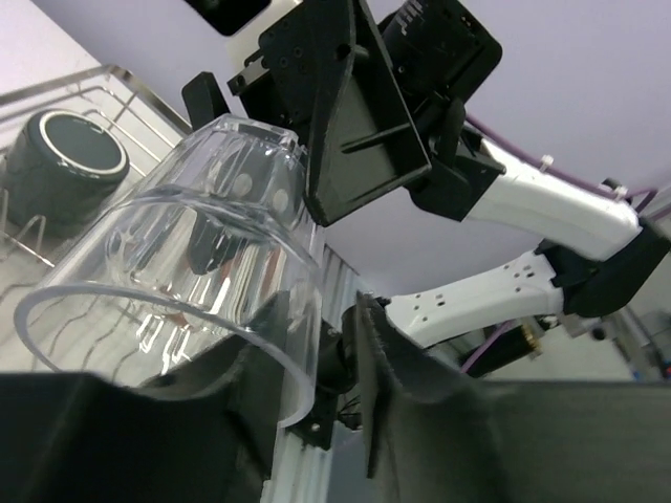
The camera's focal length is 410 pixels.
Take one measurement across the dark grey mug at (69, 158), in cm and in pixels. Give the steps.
Actual size ~ 10.5 cm
Edge pixels: (28, 221), (93, 123)
Size in the image = sqrt((93 - 28)**2 + (221 - 123)**2) = 118 px
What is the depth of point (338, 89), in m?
0.168
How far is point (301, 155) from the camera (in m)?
0.160
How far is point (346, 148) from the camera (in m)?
0.169
